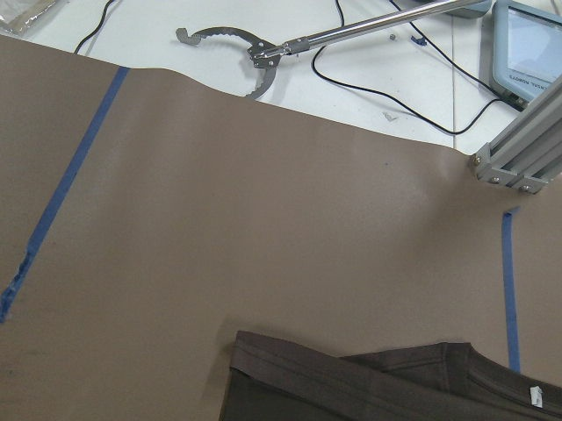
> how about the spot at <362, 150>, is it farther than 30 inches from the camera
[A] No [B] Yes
A
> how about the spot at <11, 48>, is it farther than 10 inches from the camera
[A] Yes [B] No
A
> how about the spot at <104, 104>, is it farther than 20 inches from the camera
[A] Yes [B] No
B
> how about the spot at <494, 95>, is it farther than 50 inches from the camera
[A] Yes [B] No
B
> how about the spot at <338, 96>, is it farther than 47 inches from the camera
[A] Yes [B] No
B
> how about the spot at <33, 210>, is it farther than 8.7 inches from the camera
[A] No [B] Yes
B
